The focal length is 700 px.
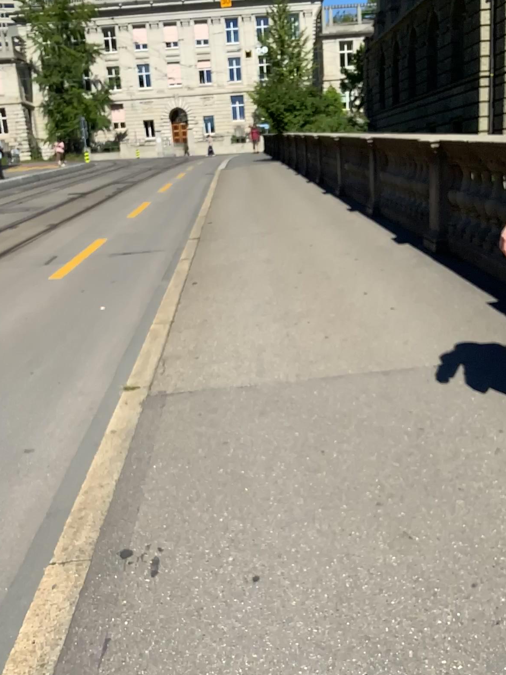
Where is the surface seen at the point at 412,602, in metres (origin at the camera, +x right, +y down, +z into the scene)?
(0.45, 0.76, 1.97)

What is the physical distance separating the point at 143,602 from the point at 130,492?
71cm

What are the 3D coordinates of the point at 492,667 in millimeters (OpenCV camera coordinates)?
(596, 818, 1708)

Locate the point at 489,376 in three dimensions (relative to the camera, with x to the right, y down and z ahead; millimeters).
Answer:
(1227, 201, 3604)

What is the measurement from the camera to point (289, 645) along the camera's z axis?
6.09 feet

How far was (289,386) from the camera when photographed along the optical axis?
147 inches

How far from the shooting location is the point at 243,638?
1.90m

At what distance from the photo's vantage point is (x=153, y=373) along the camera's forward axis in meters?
4.07

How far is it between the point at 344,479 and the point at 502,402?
105cm

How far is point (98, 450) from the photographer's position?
126 inches

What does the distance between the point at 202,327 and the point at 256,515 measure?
2.37 m

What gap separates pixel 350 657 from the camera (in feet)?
5.86

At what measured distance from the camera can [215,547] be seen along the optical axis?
2.34 m

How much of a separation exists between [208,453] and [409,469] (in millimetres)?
862

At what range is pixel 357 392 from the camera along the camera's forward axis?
3575 millimetres

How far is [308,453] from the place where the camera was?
293cm

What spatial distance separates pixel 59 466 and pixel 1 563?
2.41ft
